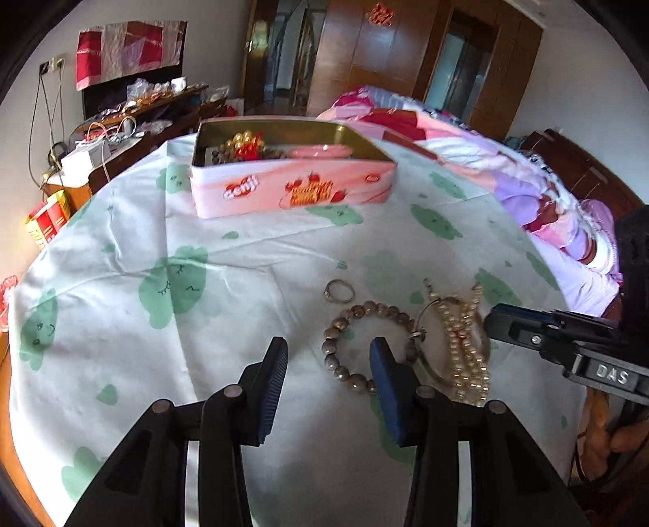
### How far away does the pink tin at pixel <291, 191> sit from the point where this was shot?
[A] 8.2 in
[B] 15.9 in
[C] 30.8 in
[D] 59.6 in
[A]

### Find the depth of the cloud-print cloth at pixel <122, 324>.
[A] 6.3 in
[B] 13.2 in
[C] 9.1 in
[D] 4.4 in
[D]

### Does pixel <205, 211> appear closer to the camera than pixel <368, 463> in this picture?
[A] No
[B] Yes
[A]

